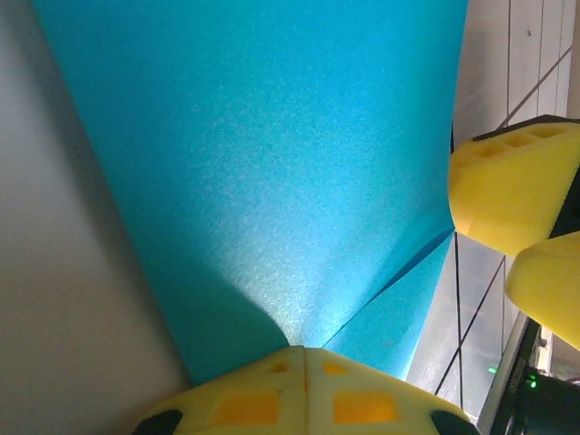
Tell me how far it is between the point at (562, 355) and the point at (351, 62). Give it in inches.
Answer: roughly 31.1 inches
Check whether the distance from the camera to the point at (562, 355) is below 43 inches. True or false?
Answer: true
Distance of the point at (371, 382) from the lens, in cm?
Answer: roughly 7.3 centimetres
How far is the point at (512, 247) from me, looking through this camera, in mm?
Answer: roughly 153 millimetres
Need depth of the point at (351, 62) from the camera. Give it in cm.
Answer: roughly 9.6 centimetres
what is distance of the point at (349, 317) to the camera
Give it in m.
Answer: roughly 0.112 metres
